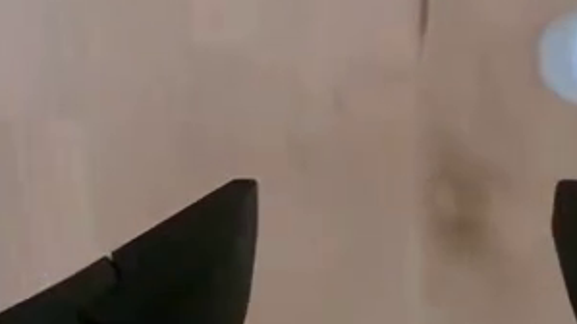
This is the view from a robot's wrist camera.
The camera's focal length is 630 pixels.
### What depth does the camera see pixel (16, 95) at?
[1] 428 millimeters
[2] 653 millimeters
[3] 280 millimeters
[4] 183 millimeters
3

### the camera and pixel (72, 213) more than 100 millimeters apart?
[1] Yes
[2] No
1

### Let me check the distance from pixel (29, 191) to pixel (319, 51).
[1] 273 millimeters
[2] 141 millimeters
[3] 528 millimeters
[4] 73 millimeters
2

### Judging from the image, how far is pixel (209, 37) from pixel (16, 95)?
[1] 90 millimeters
[2] 377 millimeters
[3] 185 millimeters
1

### Find the depth of pixel (319, 51).
[1] 258 millimeters
[2] 128 millimeters
1

### Please tell me the depth of pixel (29, 191) as seen from the camera.
[1] 283 millimeters
[2] 157 millimeters
1

